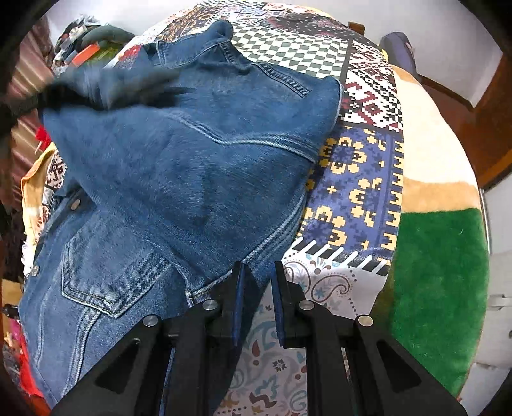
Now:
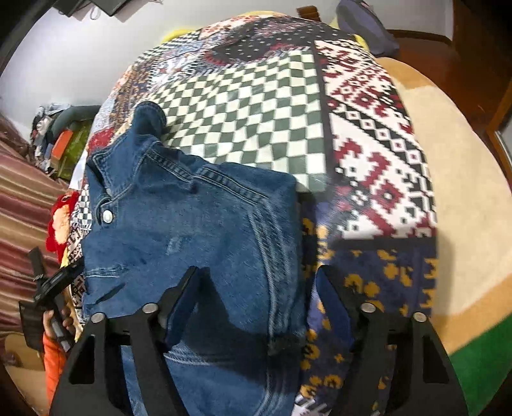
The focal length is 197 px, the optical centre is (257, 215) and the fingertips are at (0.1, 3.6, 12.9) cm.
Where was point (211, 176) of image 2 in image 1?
[265, 67]
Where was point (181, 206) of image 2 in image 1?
[228, 82]
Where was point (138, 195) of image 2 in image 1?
[192, 69]
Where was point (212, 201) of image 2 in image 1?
[259, 80]
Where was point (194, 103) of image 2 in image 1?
[254, 40]
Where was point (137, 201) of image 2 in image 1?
[189, 73]
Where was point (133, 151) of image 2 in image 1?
[208, 40]
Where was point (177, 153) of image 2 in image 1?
[239, 54]
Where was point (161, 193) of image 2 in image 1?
[216, 71]
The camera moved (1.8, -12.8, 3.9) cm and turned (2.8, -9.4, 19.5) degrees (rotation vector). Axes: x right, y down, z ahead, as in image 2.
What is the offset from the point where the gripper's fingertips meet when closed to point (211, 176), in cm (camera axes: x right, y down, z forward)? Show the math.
In image 1: (265, 67)
Lens distortion: too large to triangulate
Depth ≈ 14.9 cm
Right of the camera ≈ -3.6 cm
Down from the camera ≈ -3.1 cm
From the fingertips = (right, down, depth) − fingertips = (-3.6, -3.1, 14.9) − (0.1, 3.6, 12.9) = (-3.7, -6.7, 2.0) cm
Would the fingertips close on that exact spot? no
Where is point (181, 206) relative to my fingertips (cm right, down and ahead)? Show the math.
In image 1: (228, 82)
Lens distortion: too large to triangulate
Depth ≈ 16.3 cm
Right of the camera ≈ -6.7 cm
Down from the camera ≈ -0.8 cm
From the fingertips = (right, down, depth) − fingertips = (-6.7, -0.8, 16.3) − (0.1, 3.6, 12.9) = (-6.8, -4.4, 3.4) cm
Would the fingertips close on that exact spot? no
